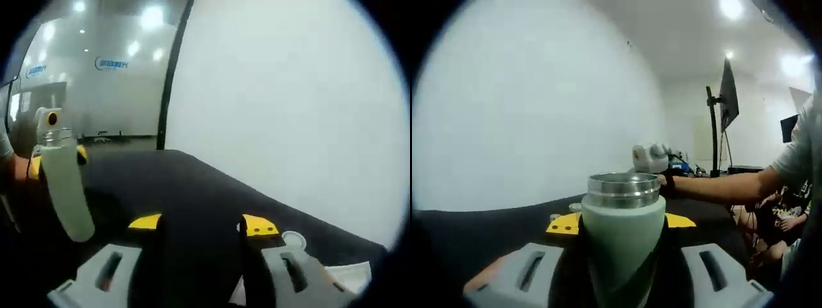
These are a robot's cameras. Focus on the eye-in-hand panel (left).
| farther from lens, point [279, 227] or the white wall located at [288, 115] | The white wall located at [288, 115]. |
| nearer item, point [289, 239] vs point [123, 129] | Point [289, 239]. |
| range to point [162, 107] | 91 centimeters. |
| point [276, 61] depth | 34 centimeters. |
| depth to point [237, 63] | 46 centimeters. |
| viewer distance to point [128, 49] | 59 centimeters. |
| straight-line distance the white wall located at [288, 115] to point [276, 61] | 21 centimeters. |
